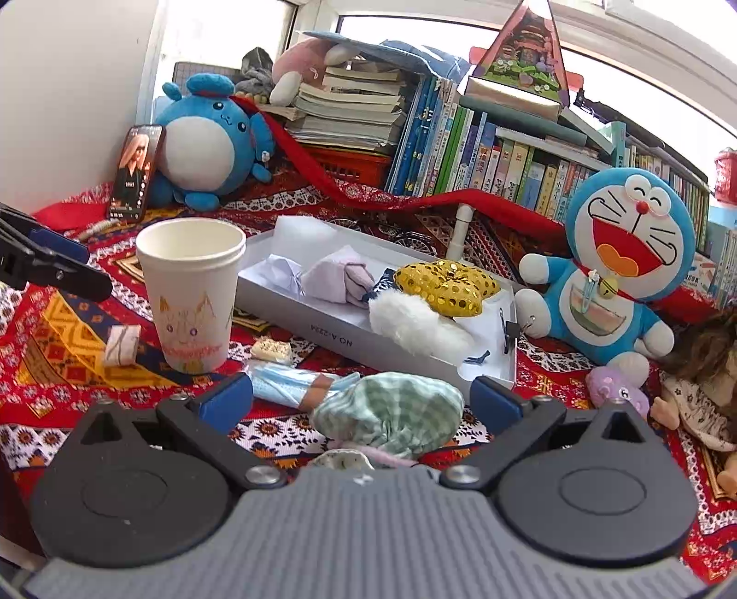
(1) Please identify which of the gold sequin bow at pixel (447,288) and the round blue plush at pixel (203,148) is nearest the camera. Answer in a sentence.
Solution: Of the gold sequin bow at pixel (447,288) and the round blue plush at pixel (203,148), the one in front from the camera's view is the gold sequin bow.
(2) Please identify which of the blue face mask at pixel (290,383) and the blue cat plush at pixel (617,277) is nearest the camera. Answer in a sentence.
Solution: Of the blue face mask at pixel (290,383) and the blue cat plush at pixel (617,277), the one in front from the camera's view is the blue face mask.
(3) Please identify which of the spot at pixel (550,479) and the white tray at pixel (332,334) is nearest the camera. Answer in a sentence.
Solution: Of the spot at pixel (550,479) and the white tray at pixel (332,334), the one in front from the camera's view is the spot at pixel (550,479).
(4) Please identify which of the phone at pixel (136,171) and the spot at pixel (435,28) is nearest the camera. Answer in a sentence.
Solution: Of the phone at pixel (136,171) and the spot at pixel (435,28), the one in front from the camera's view is the phone at pixel (136,171).
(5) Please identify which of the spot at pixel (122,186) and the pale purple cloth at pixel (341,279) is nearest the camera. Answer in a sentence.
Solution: Of the spot at pixel (122,186) and the pale purple cloth at pixel (341,279), the one in front from the camera's view is the pale purple cloth at pixel (341,279).
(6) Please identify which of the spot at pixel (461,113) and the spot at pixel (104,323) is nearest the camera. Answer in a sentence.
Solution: Of the spot at pixel (461,113) and the spot at pixel (104,323), the one in front from the camera's view is the spot at pixel (104,323).
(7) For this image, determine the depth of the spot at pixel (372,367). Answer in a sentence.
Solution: Seen from the camera, the spot at pixel (372,367) lies at a depth of 27.2 centimetres.
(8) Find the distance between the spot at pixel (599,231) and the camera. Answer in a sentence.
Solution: The spot at pixel (599,231) has a depth from the camera of 31.0 centimetres.
